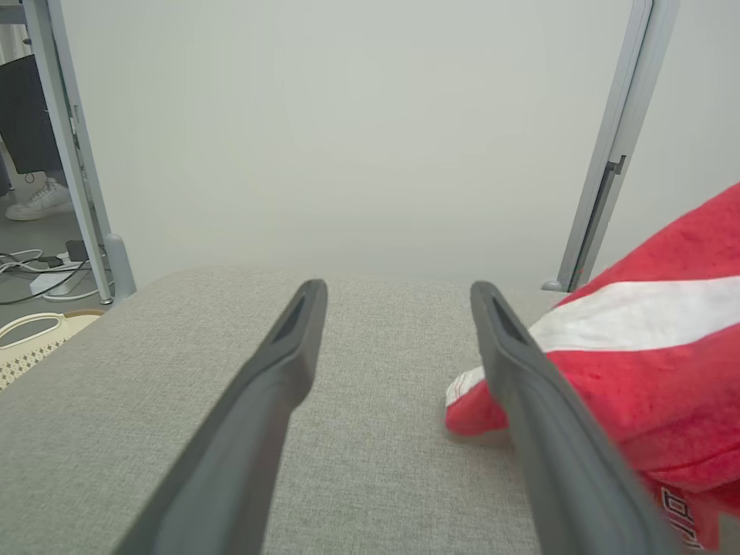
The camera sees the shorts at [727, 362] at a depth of 14.5 centimetres.
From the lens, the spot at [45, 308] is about 115.1 centimetres away.
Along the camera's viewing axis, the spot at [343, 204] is 77.3 centimetres out.
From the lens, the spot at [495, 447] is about 25.2 centimetres away.
